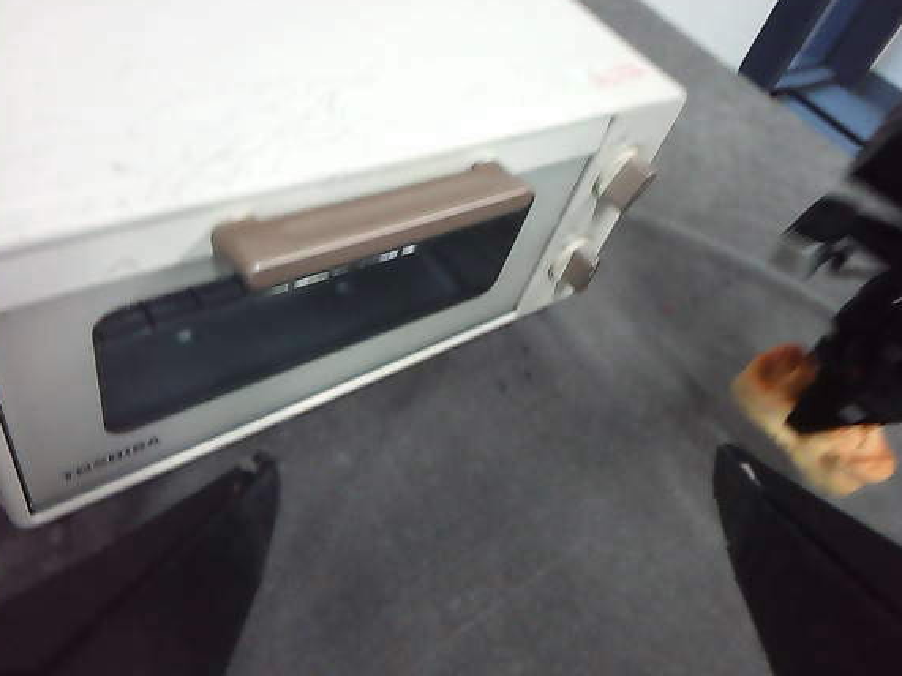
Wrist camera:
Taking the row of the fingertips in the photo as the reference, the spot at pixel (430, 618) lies below it.
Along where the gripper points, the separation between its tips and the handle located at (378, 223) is 16.3 centimeters.
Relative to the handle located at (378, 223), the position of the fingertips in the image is lower.
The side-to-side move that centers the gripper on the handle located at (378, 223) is 4.7 centimeters left.
